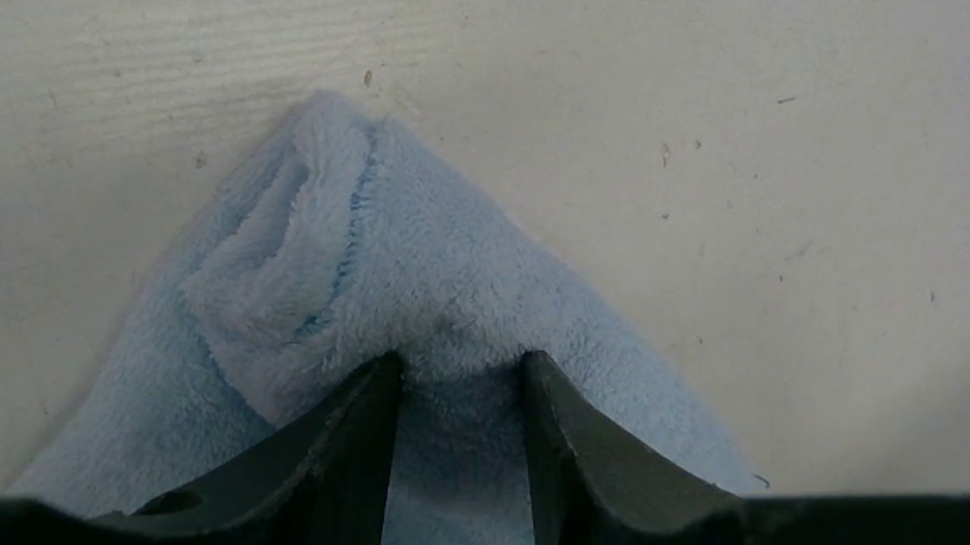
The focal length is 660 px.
Operator: Project the fingertip-to-light blue towel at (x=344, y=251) vector onto the approach axis: how long is it in mm? No need to be exact.
Robot: Something like 15 mm.
Operator: what sideways move puts the gripper in line with the light blue towel in mm? No need to be exact.
Robot: For the light blue towel: 25 mm left.
